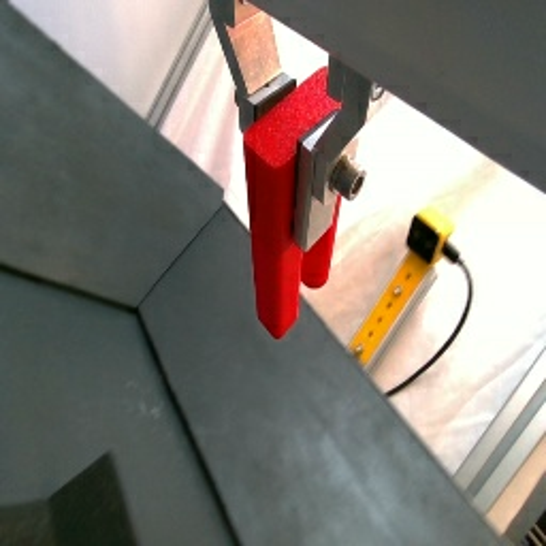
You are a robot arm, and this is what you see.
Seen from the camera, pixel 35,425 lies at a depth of 24.7 cm.
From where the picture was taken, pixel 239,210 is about 71.3 cm away.
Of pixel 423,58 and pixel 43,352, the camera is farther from pixel 43,352.
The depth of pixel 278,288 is 15.5 cm.
